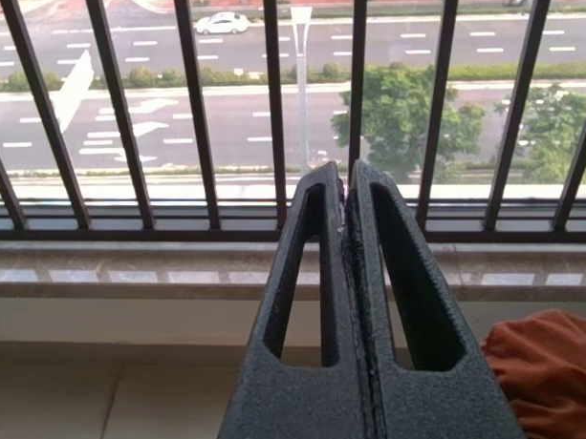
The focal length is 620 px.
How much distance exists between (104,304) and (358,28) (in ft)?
2.298

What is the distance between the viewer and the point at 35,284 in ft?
3.797

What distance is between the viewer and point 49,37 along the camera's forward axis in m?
0.936

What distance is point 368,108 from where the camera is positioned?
1.010 m

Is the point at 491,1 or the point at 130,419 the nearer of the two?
the point at 491,1

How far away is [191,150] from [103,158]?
16.3 cm

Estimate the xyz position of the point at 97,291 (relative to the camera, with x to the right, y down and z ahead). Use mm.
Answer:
(-361, 134, 1161)

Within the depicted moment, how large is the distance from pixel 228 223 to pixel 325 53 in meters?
0.377

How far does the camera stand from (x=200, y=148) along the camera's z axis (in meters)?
1.028

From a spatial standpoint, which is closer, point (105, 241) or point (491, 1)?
point (491, 1)

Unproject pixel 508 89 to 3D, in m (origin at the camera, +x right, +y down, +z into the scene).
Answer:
(0.340, -0.206, 0.977)

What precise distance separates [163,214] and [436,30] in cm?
59.2

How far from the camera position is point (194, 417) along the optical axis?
124.9cm

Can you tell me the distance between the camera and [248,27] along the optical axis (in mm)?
913

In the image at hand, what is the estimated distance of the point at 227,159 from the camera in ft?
3.622

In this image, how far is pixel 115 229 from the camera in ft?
3.817

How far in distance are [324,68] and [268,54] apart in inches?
3.57

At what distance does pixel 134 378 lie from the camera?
1.314 m

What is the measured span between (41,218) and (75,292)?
6.23 inches

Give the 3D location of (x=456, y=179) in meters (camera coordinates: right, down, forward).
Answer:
(0.296, -0.072, 1.124)
